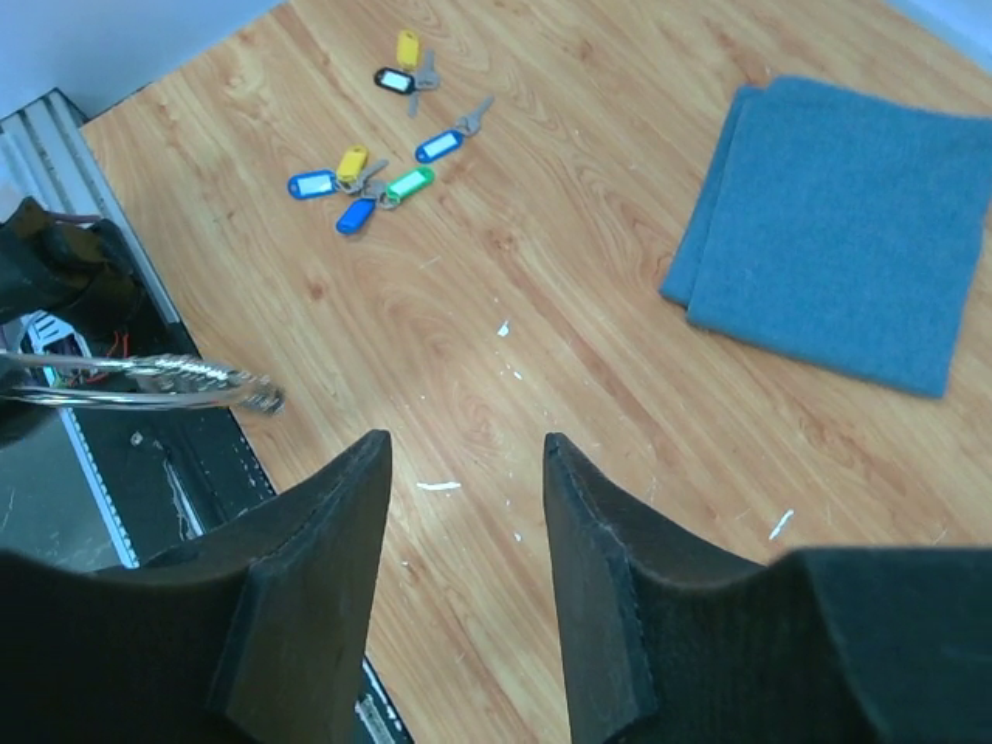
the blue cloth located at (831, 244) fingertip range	44.2 cm
